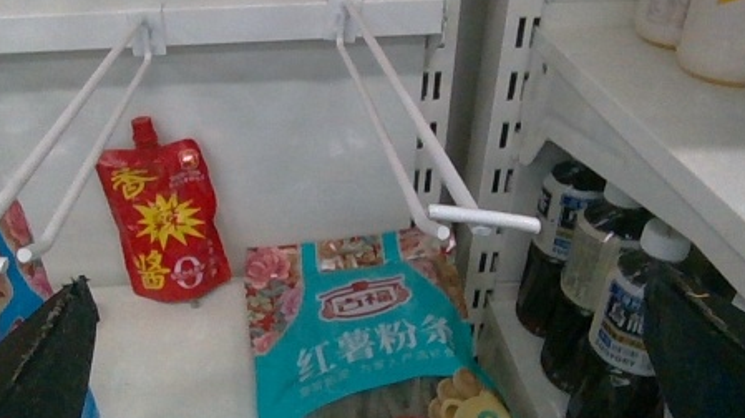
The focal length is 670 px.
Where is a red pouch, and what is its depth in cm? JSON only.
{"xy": [155, 184], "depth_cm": 57.6}
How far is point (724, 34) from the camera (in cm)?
42.8
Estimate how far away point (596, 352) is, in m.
0.51
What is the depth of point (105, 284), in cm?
63.5
